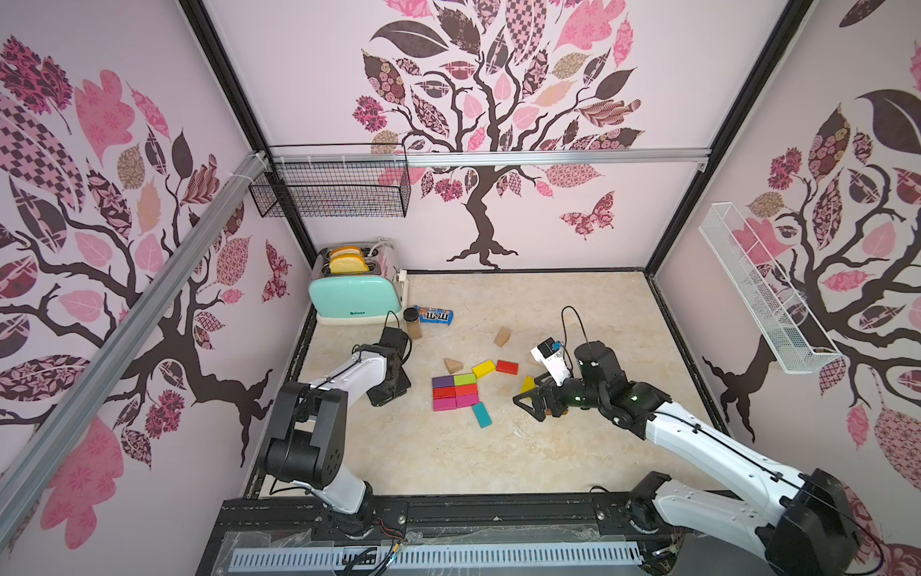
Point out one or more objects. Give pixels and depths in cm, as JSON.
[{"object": "mint green toaster", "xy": [355, 281], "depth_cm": 97.0}, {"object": "white slotted cable duct", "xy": [625, 550], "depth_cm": 71.6}, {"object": "black base rail", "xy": [640, 518], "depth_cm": 66.9}, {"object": "blue candy bag", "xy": [430, 315], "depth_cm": 110.0}]
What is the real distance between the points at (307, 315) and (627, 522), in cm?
107.5
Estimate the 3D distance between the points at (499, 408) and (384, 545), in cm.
39.2
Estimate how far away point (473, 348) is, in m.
1.036
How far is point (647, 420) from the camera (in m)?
0.546
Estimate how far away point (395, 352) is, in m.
0.717
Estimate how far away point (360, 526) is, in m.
0.675
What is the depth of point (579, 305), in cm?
114.9
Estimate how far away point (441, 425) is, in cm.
89.0
